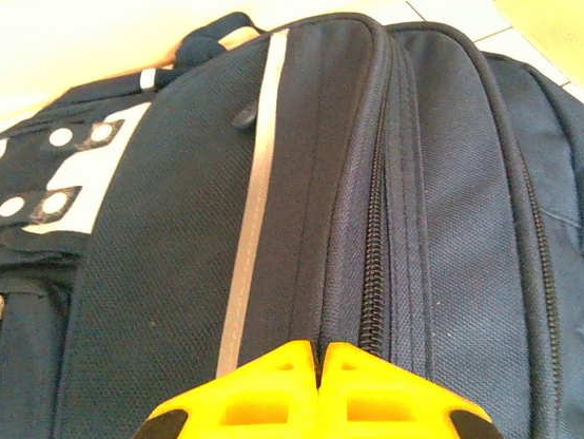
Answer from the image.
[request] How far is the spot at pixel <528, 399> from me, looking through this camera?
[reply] 110 mm
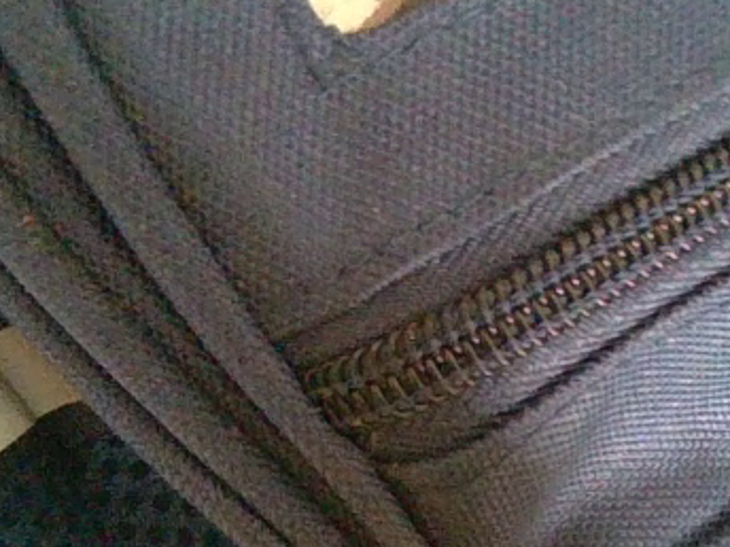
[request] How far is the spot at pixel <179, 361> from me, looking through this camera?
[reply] 81 mm
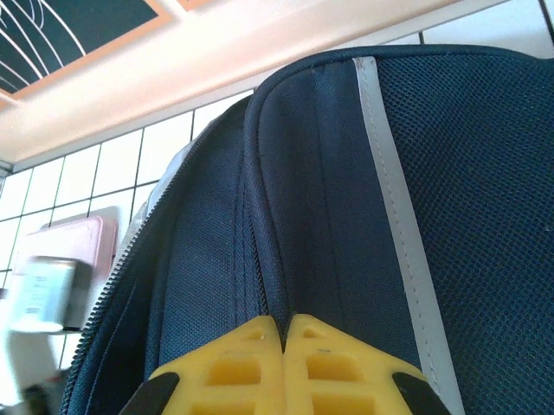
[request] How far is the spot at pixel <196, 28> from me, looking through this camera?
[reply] 395 mm
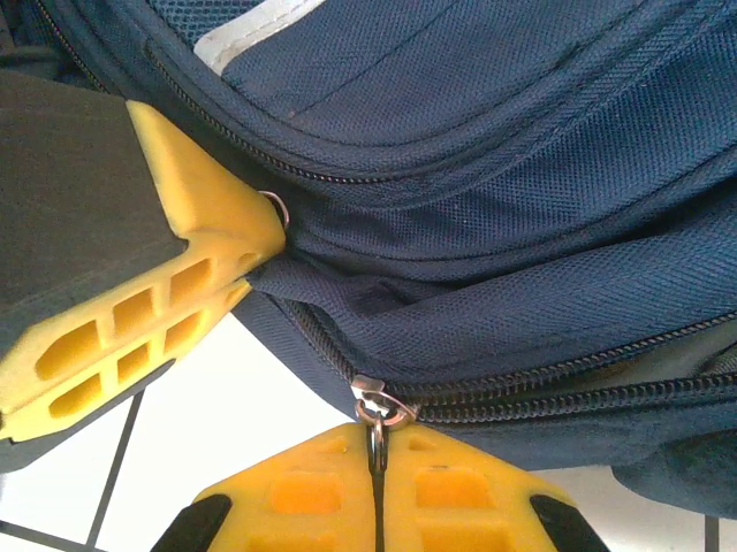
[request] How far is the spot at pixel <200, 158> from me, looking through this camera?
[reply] 87 mm
